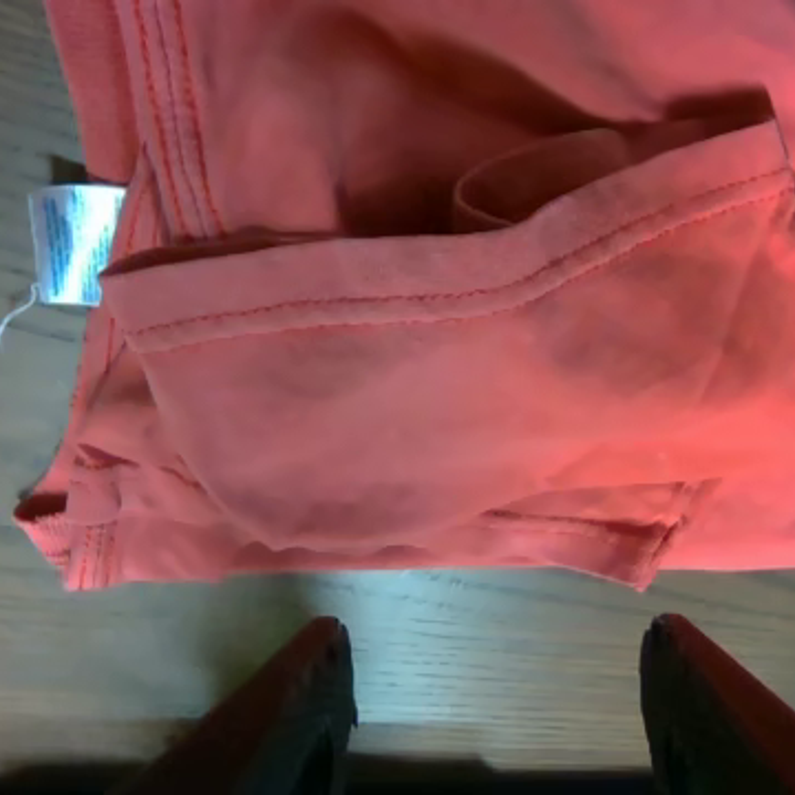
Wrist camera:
the small white label how wide
Report lengths in cm.
Looks like 1.8 centimetres.

Quick question, how long is the small white label? Report lengths in cm.
It's 3.0 centimetres long.

Find the distance between the small white label and the camera. Report lengths in cm.
The small white label sits about 17.4 centimetres away.

